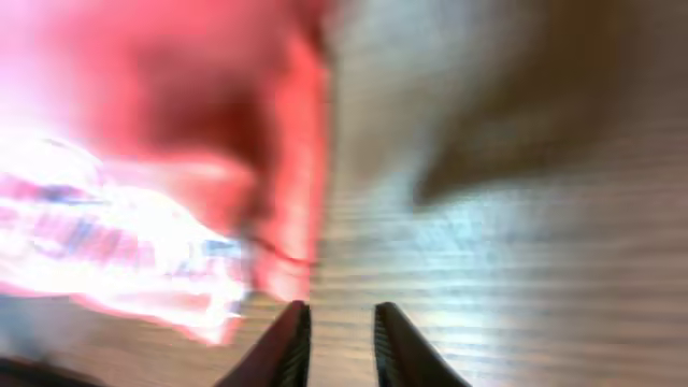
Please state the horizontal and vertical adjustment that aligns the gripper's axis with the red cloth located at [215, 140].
left 3.9 centimeters, up 4.1 centimeters
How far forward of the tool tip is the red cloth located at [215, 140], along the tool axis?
3.3 centimeters
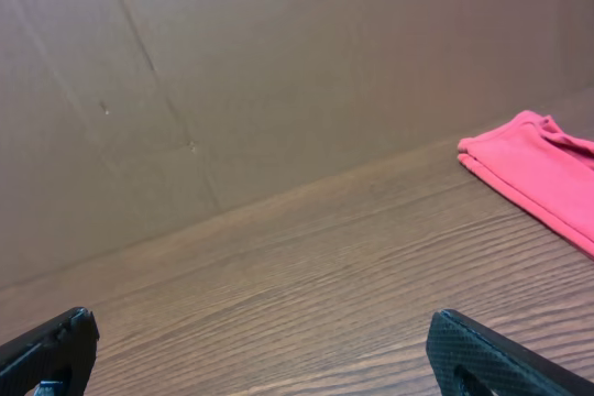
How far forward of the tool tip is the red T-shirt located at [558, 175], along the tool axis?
28.1 centimeters
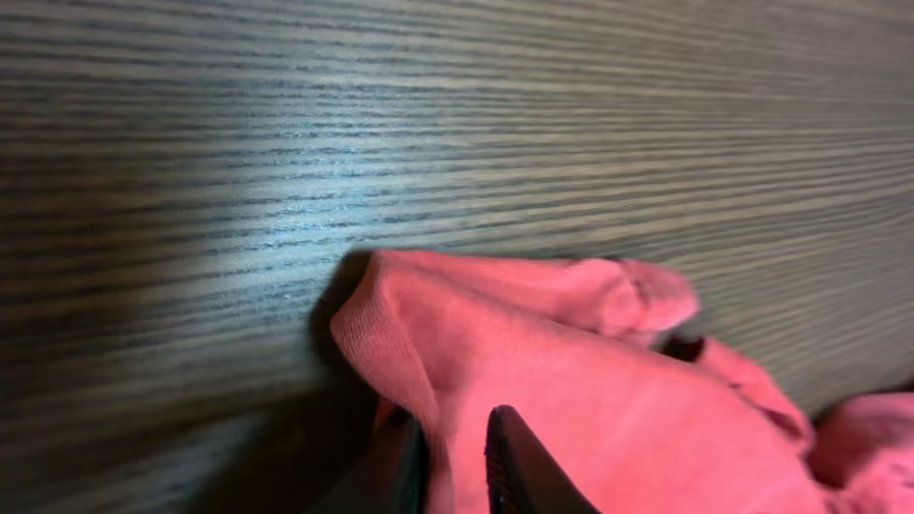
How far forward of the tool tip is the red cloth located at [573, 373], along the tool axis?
2.4 centimeters
